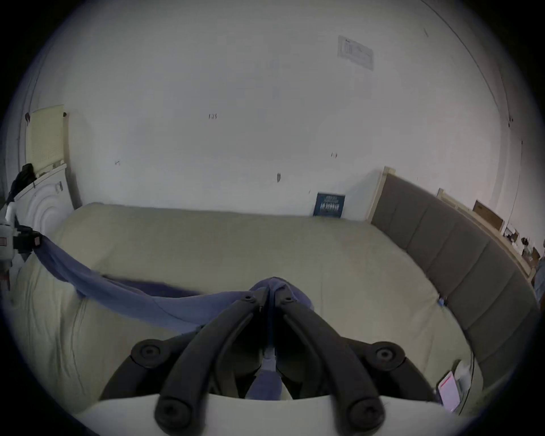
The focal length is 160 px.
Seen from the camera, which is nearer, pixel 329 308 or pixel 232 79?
pixel 329 308

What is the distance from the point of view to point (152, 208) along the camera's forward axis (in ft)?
2.43

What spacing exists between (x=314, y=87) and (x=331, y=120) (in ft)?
0.58

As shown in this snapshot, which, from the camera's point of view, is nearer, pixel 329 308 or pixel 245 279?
pixel 329 308

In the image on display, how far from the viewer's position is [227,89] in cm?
54.3

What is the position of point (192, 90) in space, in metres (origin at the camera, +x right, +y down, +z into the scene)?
(-0.361, -0.579, 0.517)

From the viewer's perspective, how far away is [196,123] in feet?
1.98

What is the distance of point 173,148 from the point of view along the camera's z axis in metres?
0.64

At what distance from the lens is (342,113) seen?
62.5 cm

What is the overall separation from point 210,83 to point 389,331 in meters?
1.08

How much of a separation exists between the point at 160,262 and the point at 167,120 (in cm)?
64.4

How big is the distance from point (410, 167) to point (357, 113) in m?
0.53

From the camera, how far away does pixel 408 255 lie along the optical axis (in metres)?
0.51

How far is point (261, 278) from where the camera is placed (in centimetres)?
43.2

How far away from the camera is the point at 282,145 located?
2.285 feet

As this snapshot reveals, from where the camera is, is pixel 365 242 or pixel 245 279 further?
pixel 365 242

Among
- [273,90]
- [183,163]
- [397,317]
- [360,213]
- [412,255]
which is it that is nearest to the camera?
[397,317]

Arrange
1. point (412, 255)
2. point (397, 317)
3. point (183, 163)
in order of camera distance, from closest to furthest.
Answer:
point (397, 317) < point (412, 255) < point (183, 163)

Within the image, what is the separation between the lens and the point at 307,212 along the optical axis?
88.1 cm

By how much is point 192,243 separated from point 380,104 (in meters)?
1.10

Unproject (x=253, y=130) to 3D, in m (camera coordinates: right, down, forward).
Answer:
(-0.086, -0.391, 0.652)

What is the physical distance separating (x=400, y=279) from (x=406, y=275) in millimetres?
39

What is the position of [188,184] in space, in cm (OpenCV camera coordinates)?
(-43.2, -17.4, 74.1)
